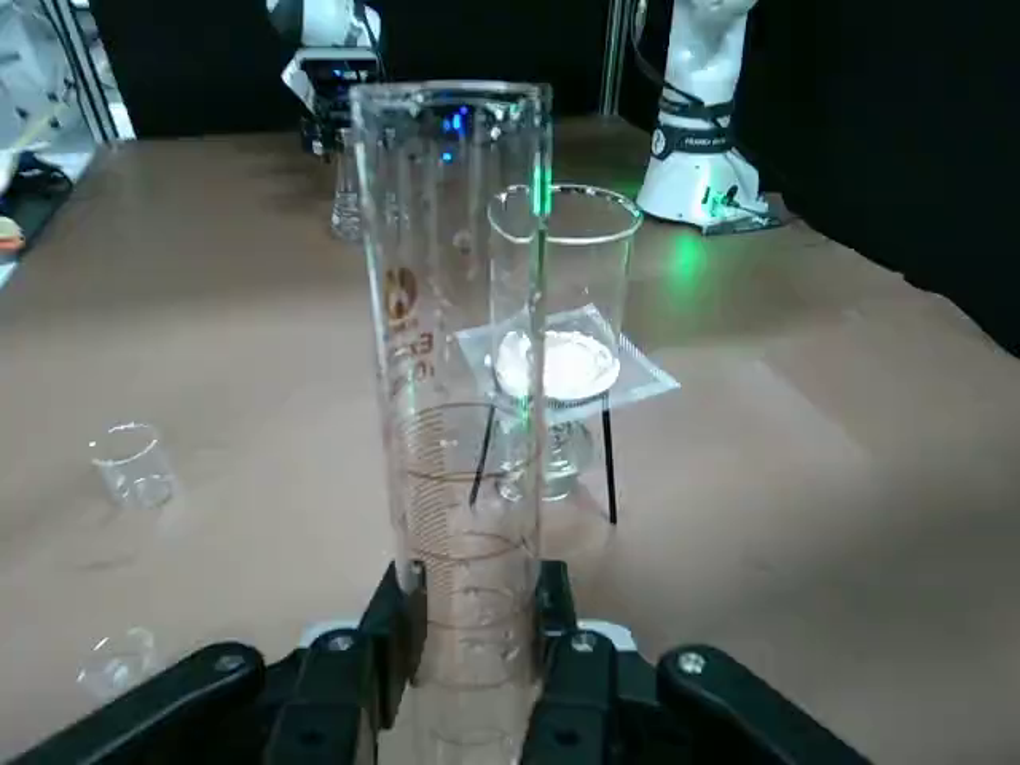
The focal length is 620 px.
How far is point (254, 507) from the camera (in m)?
0.513
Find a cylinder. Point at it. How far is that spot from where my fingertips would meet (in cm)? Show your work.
Where the fingertips would meet: pixel (480, 592), depth ≈ 15.6 cm
Cylinder: pixel (440, 147), depth ≈ 9.1 cm
Forward = object depth - fingertip depth = 9.1 - 15.6 = -6.5 cm
Right of the fingertips ≈ -0.2 cm
Down from the fingertips ≈ -8.7 cm
Straight-line distance = sqrt(forward^2 + right^2 + down^2) = sqrt((-6.5)^2 + (-0.2)^2 + (-8.7)^2) = 10.9 cm
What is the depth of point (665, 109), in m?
0.955
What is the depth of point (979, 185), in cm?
76.4
